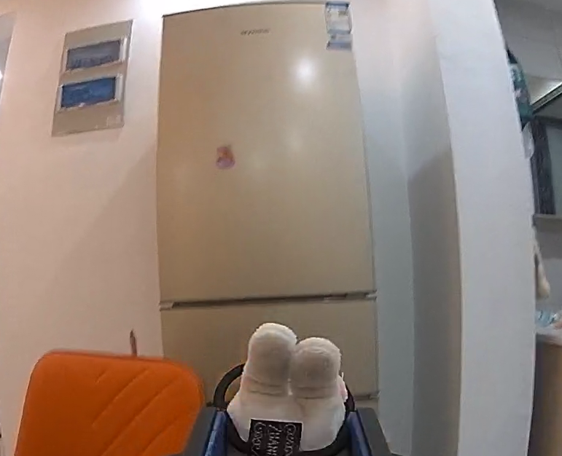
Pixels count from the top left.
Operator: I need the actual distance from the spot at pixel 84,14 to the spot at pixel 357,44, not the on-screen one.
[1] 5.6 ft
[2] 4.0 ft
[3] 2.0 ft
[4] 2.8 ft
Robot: 2
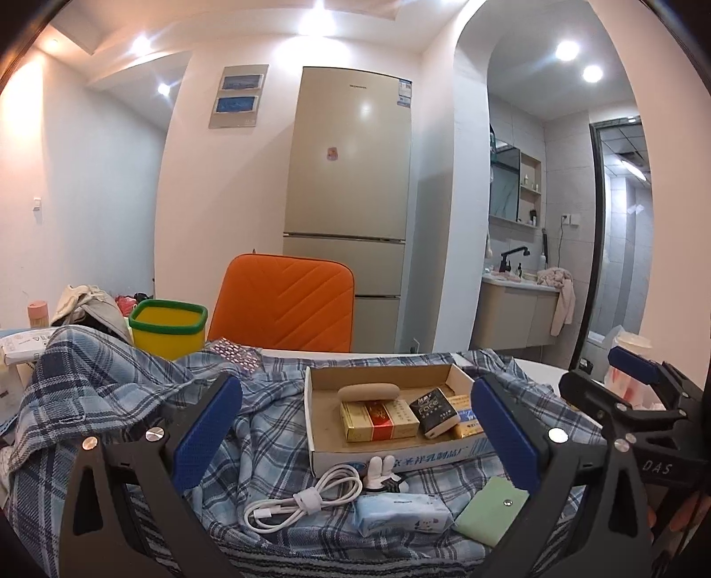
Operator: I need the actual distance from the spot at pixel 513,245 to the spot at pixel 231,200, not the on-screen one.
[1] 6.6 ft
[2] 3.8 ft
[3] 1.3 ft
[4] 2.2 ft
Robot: 1
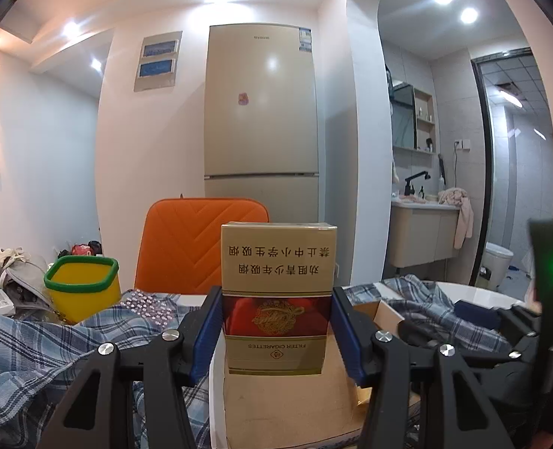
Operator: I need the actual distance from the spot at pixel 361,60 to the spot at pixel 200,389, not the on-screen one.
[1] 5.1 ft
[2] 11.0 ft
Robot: 1
